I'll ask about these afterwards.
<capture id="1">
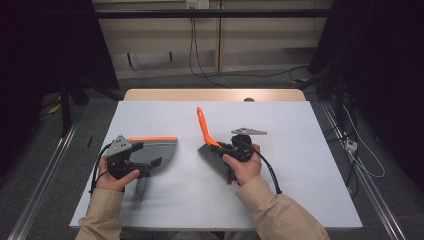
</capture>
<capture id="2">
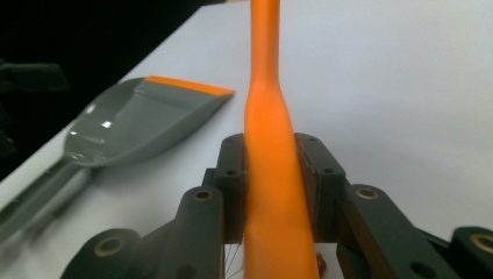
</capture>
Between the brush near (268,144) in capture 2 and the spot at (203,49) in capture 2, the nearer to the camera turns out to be the brush near (268,144) in capture 2.
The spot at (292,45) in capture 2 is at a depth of 10.8in.
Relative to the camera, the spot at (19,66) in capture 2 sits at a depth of 8.6in.
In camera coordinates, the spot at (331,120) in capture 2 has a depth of 7.4in.
